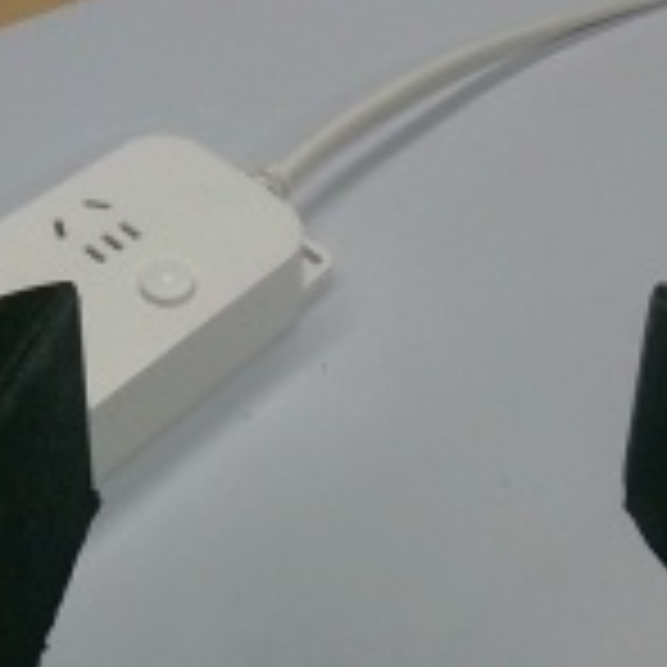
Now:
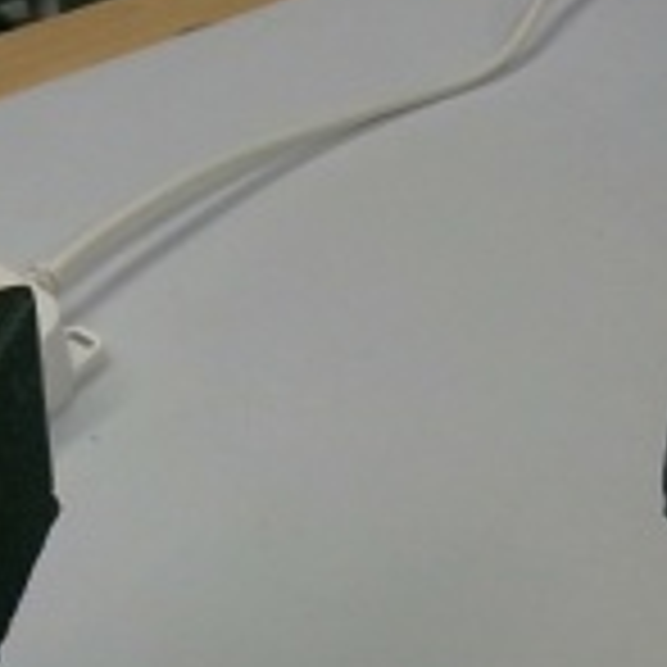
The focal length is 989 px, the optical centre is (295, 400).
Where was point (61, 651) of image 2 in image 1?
[304, 598]
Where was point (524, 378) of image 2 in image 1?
out of view
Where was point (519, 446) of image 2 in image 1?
out of view
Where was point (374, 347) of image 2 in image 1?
[614, 289]
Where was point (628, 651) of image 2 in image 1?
out of view
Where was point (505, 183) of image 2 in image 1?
out of view
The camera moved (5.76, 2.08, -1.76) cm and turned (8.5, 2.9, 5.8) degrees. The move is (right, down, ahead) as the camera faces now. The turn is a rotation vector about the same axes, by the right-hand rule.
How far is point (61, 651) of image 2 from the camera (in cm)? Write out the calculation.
Match in image 1: (304, 598)
Lens distortion: small
Without the rotation = (304, 598) rotated by (-8.5, -2.9, -5.8) degrees = (282, 757)
Disparity in x = 282 - 61 = 221 px
Pixels from centre = 282 - 295 = -13 px
Depth = (focal length * move right - pixels from centre * move ahead) / disparity = (989 * 5.76 - (-13) * (-1.76)) / 221 = (5696.64 - 22.88) / 221 = 5673.76 / 221 = 25.7 cm
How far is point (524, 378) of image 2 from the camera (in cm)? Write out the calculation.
Match in image 1: out of view, so can't triangulate
Depth ≈ 33.1 cm
